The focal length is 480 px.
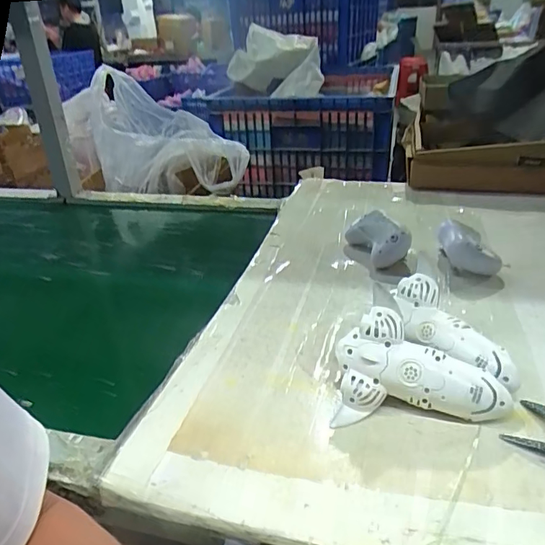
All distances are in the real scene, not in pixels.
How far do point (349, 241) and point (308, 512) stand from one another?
1.598 feet

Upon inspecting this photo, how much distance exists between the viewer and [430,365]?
434 mm

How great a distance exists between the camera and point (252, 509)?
372 millimetres

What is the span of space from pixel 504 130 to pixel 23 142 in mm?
2290

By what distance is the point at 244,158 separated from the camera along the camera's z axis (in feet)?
3.876

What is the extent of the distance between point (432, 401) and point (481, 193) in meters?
0.642

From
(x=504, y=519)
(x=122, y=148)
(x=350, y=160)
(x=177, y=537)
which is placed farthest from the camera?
(x=350, y=160)

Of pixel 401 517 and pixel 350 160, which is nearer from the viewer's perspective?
pixel 401 517

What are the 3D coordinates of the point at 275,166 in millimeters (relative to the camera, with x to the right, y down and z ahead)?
(12, -390, 1772)

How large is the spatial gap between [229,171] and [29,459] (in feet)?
3.208

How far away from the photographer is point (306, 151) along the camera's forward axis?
5.352ft

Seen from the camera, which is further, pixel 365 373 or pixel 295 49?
pixel 295 49

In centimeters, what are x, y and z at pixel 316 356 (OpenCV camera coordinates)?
(4.9, 9.5, 54.6)

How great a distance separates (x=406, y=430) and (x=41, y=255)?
27.61 inches

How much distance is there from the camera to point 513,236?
779 mm

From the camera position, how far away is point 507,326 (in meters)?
0.547

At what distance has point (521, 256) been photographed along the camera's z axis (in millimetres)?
725

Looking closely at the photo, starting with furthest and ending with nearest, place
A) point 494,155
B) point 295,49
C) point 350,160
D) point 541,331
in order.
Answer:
point 295,49 > point 350,160 > point 494,155 > point 541,331

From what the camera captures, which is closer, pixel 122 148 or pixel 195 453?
pixel 195 453

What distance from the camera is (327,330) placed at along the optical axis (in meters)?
0.585

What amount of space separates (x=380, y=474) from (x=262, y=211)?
2.208 feet

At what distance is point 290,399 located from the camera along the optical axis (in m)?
0.486

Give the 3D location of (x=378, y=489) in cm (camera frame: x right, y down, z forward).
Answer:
(8.4, 17.2, 38.3)
